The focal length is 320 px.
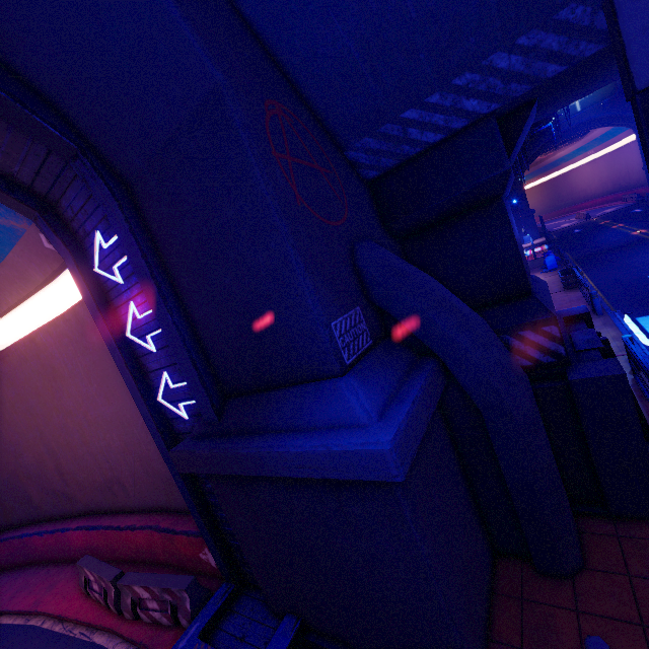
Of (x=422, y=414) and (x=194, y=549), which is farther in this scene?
(x=194, y=549)

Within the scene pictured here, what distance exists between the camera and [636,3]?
2.84 meters

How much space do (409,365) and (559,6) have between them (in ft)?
16.2

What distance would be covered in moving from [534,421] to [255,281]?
4.57m

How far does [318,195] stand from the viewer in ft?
15.9

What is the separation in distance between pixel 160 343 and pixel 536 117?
8837 millimetres

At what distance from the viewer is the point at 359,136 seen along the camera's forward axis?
564cm

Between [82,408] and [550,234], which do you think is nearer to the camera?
[82,408]

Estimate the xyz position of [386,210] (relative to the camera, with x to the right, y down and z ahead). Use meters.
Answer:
(1.25, -2.29, 6.52)

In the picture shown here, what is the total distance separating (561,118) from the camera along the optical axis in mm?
39750

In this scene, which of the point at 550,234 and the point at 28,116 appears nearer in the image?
the point at 28,116

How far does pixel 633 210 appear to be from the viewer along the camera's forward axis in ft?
124

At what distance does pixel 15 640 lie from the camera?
8891mm

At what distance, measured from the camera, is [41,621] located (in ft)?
30.3

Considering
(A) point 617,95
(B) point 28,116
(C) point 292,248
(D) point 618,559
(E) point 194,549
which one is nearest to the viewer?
(C) point 292,248

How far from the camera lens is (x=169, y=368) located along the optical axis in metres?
6.18

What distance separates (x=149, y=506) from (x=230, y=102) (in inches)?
430

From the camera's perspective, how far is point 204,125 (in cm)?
409

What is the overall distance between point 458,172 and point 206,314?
4.97 m

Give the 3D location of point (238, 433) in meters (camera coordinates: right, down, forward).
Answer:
(-1.34, 1.71, 5.09)

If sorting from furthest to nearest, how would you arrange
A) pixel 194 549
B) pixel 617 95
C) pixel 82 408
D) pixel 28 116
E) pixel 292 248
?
pixel 617 95 → pixel 82 408 → pixel 194 549 → pixel 28 116 → pixel 292 248

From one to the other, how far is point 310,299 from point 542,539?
5.25 metres

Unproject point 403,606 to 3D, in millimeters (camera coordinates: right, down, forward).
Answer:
(1068, 3838, 4410)
